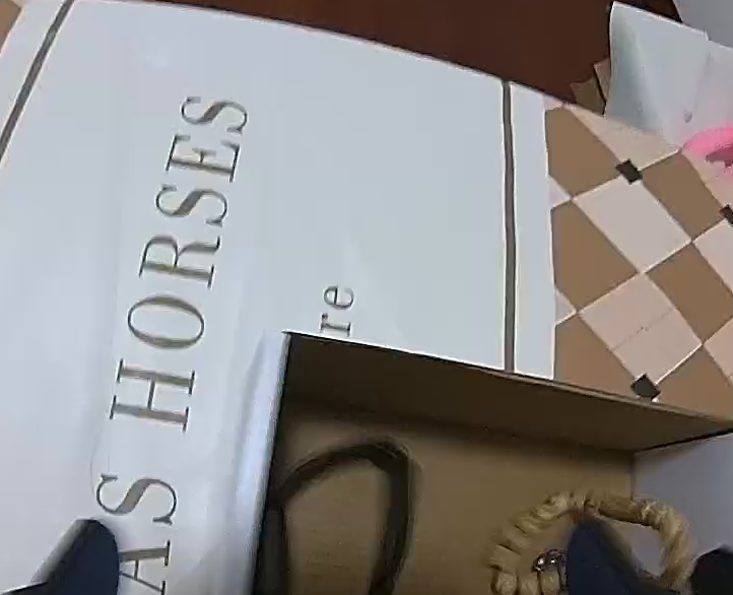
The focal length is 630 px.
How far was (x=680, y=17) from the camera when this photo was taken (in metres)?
1.054

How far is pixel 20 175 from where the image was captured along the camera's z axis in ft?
0.733

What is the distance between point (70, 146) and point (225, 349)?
0.360 ft

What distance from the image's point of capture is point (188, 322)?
0.224 meters

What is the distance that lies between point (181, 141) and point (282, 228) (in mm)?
58

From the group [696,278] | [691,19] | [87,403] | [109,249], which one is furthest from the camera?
[691,19]

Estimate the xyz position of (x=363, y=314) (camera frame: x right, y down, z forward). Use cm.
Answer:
(-0.1, 0.7, 24.5)

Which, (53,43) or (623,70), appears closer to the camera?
(53,43)

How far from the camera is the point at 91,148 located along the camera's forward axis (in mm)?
236

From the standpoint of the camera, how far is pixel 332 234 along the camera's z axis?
0.253 metres

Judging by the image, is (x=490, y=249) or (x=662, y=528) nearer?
(x=662, y=528)

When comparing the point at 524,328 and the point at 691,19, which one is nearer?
the point at 524,328

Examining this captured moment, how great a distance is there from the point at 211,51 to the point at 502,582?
262mm

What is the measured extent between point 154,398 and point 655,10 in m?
1.319

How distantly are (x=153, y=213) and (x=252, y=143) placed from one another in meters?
0.053

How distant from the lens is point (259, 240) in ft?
0.797

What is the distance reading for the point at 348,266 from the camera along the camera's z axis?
0.819ft

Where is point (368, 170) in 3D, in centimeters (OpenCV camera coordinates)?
(0.1, -5.6, 26.8)

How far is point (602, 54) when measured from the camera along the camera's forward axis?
3.481ft

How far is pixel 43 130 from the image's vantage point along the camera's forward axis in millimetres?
232

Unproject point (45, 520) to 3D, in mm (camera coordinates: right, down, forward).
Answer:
(-111, 75, 185)

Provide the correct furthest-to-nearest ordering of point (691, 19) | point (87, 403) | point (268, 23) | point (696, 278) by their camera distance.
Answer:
1. point (691, 19)
2. point (696, 278)
3. point (268, 23)
4. point (87, 403)

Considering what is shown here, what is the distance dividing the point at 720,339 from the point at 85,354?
306 millimetres
